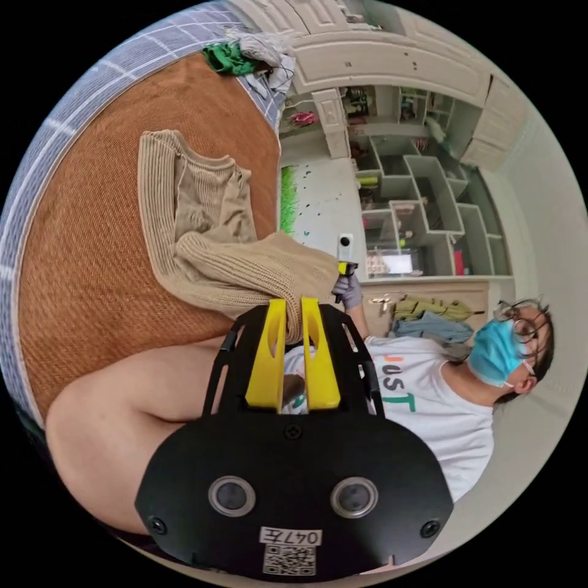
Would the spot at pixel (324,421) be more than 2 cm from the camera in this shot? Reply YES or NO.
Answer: YES
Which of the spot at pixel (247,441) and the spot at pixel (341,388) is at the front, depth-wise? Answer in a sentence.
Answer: Measured from the camera, the closer of the spot at pixel (247,441) and the spot at pixel (341,388) is the spot at pixel (247,441).
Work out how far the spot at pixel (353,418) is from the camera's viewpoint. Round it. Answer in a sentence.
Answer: In this image, the depth of the spot at pixel (353,418) is roughly 5 cm.
